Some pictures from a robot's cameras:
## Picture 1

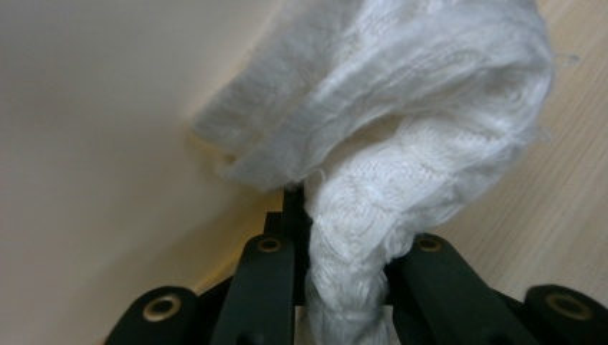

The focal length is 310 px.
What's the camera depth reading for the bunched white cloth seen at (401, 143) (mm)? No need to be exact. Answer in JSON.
{"value_mm": 68}
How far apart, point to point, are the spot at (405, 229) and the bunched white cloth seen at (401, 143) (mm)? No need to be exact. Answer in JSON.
{"value_mm": 19}
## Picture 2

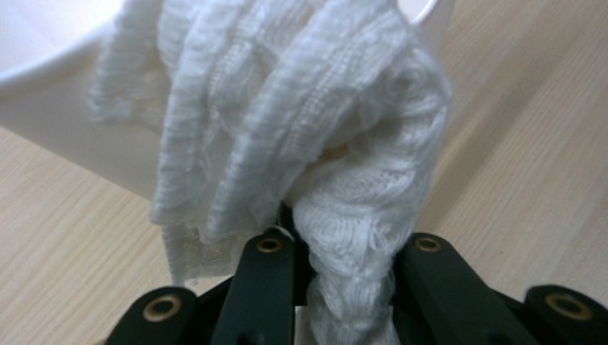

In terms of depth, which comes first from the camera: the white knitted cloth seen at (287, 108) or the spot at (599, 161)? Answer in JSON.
{"value": "white knitted cloth seen at (287, 108)"}
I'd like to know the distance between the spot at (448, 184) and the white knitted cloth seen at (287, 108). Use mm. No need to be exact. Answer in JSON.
{"value_mm": 144}
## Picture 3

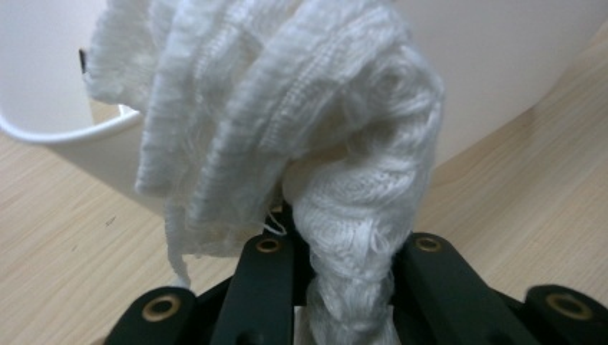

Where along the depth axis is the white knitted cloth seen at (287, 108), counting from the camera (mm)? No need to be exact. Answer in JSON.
{"value_mm": 59}
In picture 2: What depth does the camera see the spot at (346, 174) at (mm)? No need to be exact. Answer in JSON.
{"value_mm": 71}
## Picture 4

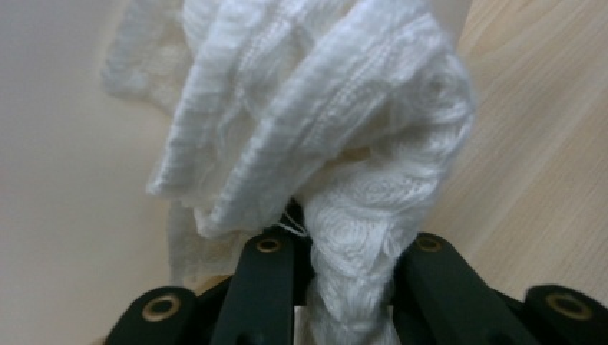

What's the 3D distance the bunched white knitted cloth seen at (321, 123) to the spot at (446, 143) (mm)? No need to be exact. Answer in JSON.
{"value_mm": 26}
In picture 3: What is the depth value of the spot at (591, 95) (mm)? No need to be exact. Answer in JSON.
{"value_mm": 210}
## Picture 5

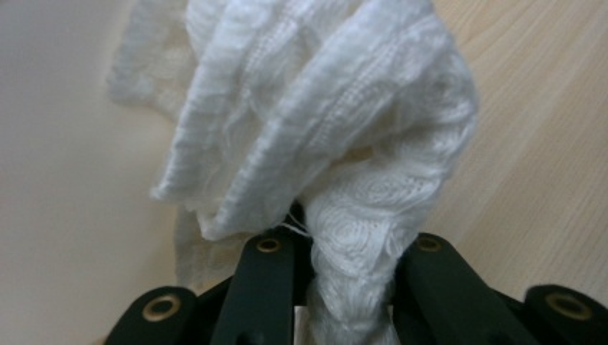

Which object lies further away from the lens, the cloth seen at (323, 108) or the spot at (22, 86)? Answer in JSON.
{"value": "spot at (22, 86)"}
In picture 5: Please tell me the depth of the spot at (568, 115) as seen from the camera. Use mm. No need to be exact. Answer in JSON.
{"value_mm": 163}
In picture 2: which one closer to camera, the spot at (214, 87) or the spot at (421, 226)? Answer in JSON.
{"value": "spot at (214, 87)"}
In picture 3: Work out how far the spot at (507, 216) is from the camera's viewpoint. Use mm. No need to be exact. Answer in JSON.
{"value_mm": 185}
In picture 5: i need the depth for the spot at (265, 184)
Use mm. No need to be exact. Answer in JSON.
{"value_mm": 71}
